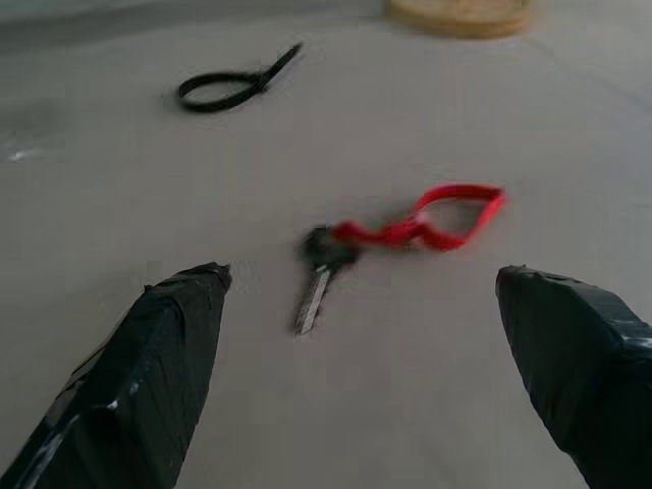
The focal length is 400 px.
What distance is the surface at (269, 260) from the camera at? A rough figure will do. That's 164 millimeters.
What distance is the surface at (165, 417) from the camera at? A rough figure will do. That's 66 millimeters.
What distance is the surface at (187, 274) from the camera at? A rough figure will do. That's 90 millimeters.
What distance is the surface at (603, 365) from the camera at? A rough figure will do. That's 63 millimeters.
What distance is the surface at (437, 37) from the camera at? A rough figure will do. That's 298 millimeters.
